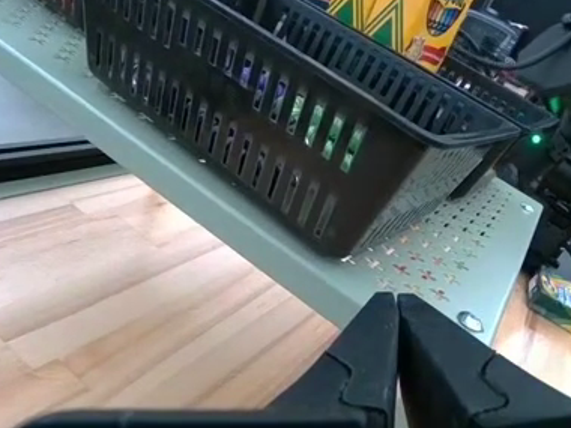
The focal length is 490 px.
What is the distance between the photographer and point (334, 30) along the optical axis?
9.94 inches

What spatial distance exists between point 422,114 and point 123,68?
0.436 feet

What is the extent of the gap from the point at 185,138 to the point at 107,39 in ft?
0.162

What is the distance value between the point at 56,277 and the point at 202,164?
0.192 metres

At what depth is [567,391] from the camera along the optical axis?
0.407m

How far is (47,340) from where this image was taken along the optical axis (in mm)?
283

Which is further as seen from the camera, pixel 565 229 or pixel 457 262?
pixel 565 229

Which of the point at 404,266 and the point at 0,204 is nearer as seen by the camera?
the point at 404,266

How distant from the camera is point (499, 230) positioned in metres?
0.244

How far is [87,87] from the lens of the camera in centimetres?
20.1

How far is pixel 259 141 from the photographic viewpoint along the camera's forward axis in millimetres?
159

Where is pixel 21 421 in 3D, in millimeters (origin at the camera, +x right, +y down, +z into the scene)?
(-122, 97, 240)

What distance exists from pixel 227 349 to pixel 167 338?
3.8cm

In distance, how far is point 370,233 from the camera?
0.154 metres

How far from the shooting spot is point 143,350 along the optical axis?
29.8 cm

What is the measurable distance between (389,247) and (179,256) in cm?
23.7

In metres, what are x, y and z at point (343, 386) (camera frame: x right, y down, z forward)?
(0.008, 0.023, 0.063)

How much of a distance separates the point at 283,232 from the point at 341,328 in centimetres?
3.7

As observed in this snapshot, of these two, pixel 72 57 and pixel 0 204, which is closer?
pixel 72 57

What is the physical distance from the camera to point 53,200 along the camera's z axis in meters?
0.391

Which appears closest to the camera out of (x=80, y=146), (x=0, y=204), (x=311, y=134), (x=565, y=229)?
(x=311, y=134)

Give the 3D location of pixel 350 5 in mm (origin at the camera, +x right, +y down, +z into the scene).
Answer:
(37, -115, 271)

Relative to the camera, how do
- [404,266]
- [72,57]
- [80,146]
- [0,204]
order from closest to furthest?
[404,266]
[72,57]
[0,204]
[80,146]
